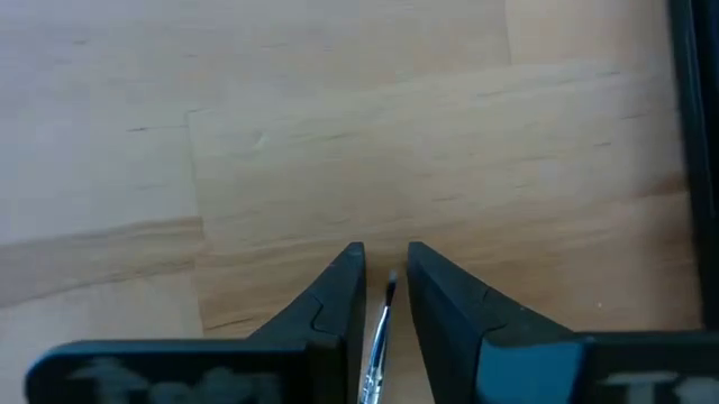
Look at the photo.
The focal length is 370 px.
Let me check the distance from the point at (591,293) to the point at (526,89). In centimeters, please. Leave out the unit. 6.7
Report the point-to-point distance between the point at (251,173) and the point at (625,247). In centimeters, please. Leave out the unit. 11.8
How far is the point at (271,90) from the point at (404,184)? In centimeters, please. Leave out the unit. 5.0
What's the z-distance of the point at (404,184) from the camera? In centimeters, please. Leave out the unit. 11.3
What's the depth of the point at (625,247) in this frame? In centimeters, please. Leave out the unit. 11.3
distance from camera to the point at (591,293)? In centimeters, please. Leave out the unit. 11.3
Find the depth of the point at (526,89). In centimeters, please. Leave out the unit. 11.2
